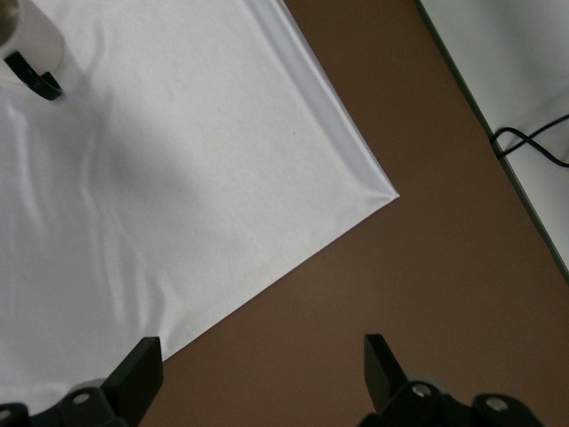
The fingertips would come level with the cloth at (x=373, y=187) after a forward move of 31.9 cm.
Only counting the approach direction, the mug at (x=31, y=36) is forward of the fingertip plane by 20.0 cm.
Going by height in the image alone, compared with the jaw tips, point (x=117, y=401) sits lower.
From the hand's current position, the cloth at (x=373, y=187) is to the right.
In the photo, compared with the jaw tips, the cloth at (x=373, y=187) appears higher.
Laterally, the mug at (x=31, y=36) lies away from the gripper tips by 23.8 cm to the left.
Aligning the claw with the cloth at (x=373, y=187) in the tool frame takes 13.4 cm to the right and 6.1 cm up.
